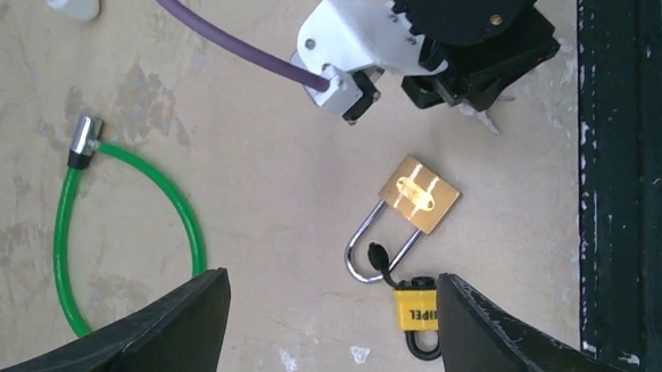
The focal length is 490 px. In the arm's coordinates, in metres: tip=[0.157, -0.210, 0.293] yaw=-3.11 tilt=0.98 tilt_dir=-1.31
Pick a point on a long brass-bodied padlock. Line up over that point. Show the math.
Long brass-bodied padlock: at (418, 192)
Where the gripper would land: (451, 262)
Gap right in the image ≈ -0.025 m
Gap up in the image ≈ 0.058 m
Image right, in the arm's axes = (cos(yaw), sin(yaw)) = (cos(-3.11), sin(-3.11)) = (-1.000, -0.032)
Image up, in the arm's axes = (-sin(yaw), cos(yaw)) = (0.032, -1.000)
Move = gap right · image right + gap up · image up = -0.025 · (-1.000, -0.032) + 0.058 · (0.032, -1.000) = (0.027, -0.057) m
Target = tip + move = (0.157, -0.210) + (0.027, -0.057) = (0.184, -0.267) m
Distance to move = √(0.027² + (-0.057)²) = 0.063 m
Already lined up (within 0.02 m)? 0.063 ≥ 0.02, so no
